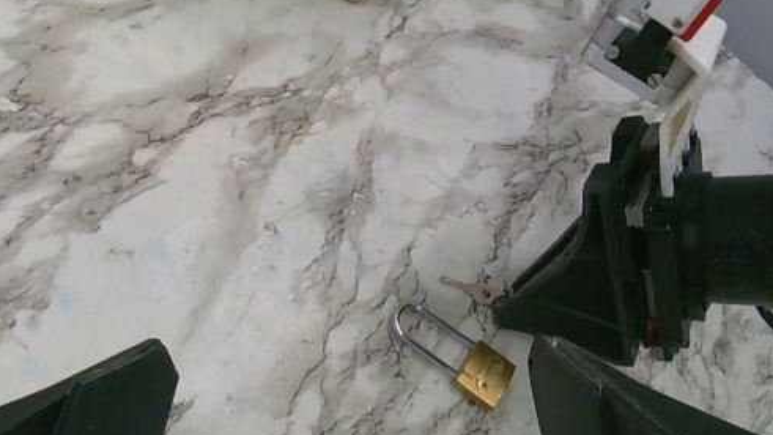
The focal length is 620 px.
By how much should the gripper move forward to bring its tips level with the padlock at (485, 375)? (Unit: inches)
3.5 in
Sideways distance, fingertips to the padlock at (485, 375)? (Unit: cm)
6.5 cm right
